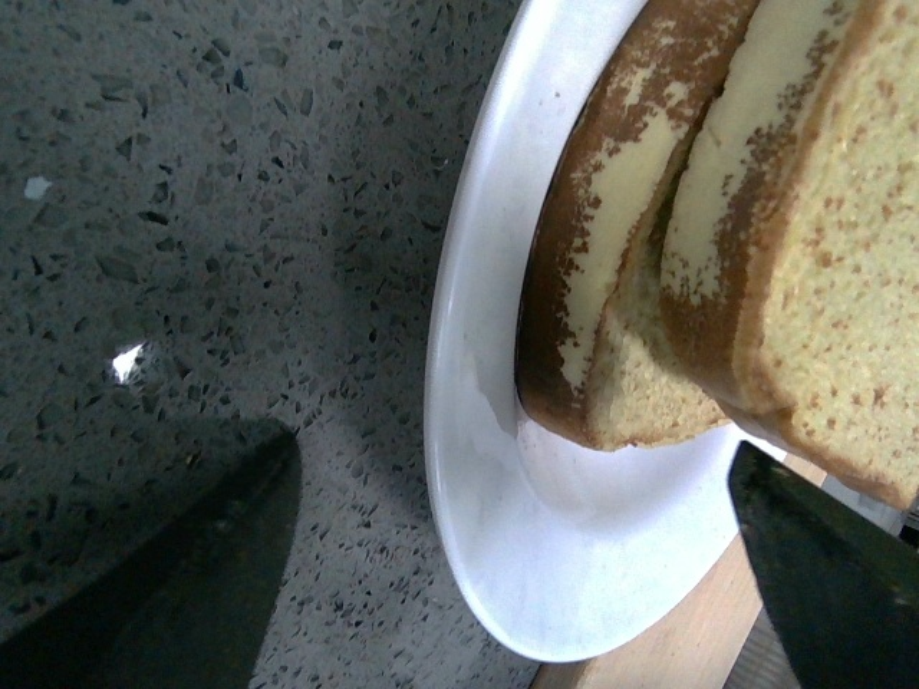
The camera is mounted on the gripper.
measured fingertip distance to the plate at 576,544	4.9 cm
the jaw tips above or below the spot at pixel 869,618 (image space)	above
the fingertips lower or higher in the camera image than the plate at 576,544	higher
